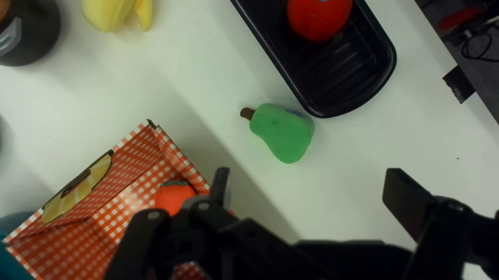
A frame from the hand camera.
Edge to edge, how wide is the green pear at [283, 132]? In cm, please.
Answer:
roughly 5.5 centimetres
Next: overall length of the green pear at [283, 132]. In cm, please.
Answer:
roughly 8.1 centimetres
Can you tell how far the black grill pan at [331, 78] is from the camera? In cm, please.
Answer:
roughly 40.3 centimetres
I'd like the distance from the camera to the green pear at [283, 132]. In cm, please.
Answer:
roughly 34.3 centimetres
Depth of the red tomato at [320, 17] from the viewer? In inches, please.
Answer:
roughly 13.3 inches
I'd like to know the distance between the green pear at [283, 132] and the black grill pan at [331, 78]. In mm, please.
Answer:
roughly 124 millimetres
